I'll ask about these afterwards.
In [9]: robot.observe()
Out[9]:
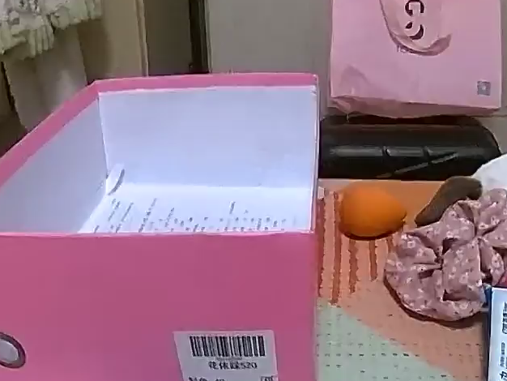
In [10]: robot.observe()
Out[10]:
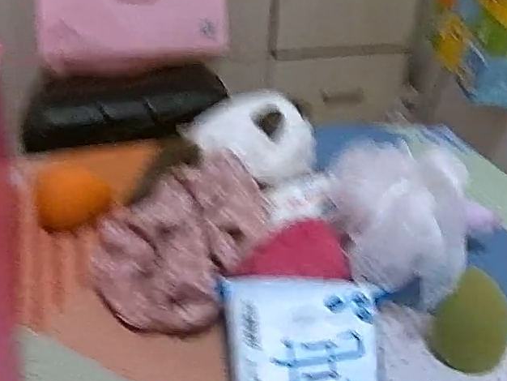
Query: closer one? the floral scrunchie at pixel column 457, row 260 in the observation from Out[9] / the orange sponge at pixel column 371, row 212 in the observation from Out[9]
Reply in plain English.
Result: From the camera's viewpoint, the closer of the floral scrunchie at pixel column 457, row 260 in the observation from Out[9] and the orange sponge at pixel column 371, row 212 in the observation from Out[9] is the floral scrunchie.
